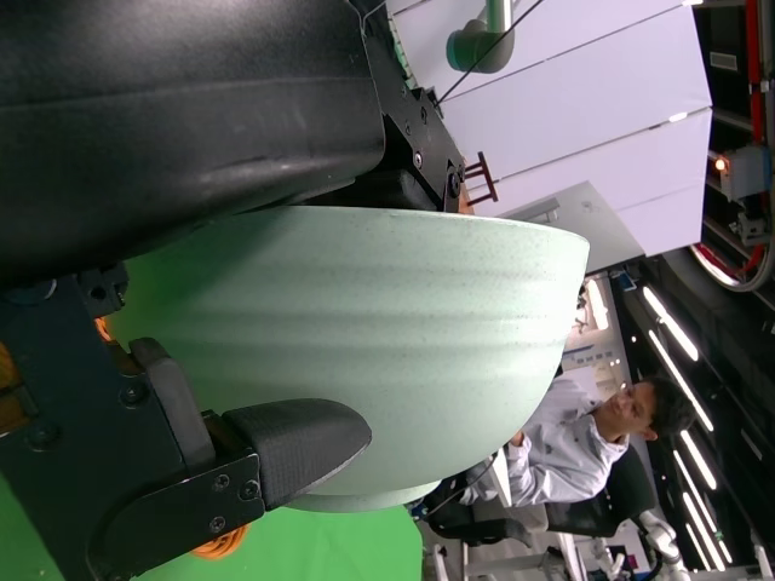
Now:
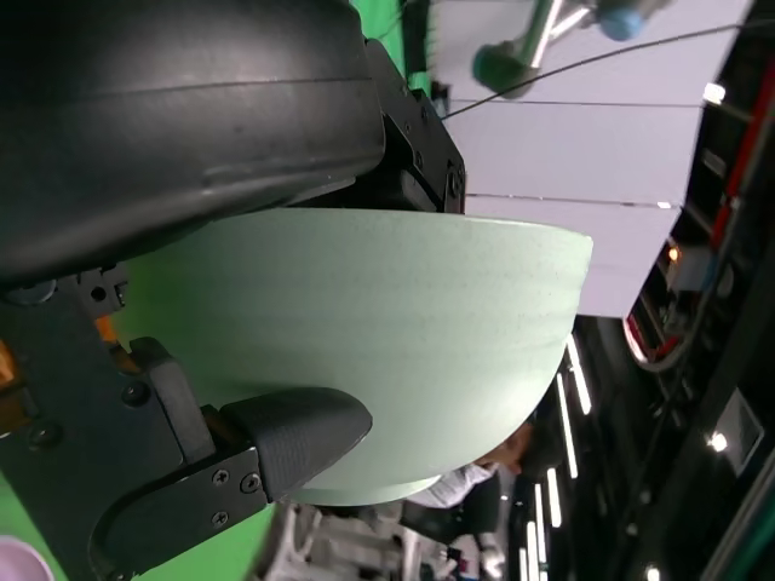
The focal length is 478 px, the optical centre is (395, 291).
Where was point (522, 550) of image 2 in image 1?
[687, 524]
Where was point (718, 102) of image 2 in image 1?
[701, 3]
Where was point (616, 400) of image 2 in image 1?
[722, 333]
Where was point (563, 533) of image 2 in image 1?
[724, 493]
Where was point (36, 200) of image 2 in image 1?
on the gripper
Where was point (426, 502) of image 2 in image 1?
[570, 498]
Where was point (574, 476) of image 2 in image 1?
[710, 428]
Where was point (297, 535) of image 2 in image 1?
[452, 578]
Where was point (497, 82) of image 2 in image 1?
[475, 59]
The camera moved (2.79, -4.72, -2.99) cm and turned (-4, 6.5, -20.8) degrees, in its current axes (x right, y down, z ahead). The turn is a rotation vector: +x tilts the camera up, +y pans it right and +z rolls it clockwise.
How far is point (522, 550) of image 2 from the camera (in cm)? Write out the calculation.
Same point in image 1: (687, 524)
Lens distortion: small
Corrected for the turn = (687, 524) rotated by (4, -6.5, 20.8) degrees = (524, 545)
Disparity in y = 545 - 550 = -5 px, too small to triangulate
Estimated depth: about 516.2 cm
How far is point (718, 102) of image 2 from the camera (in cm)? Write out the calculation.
Same point in image 1: (701, 3)
Lens distortion: small
Corrected for the turn = (701, 3) rotated by (4, -6.5, 20.8) degrees = (722, 95)
Disparity in y = 95 - 102 = -7 px, too small to triangulate
Estimated depth: about 397.7 cm
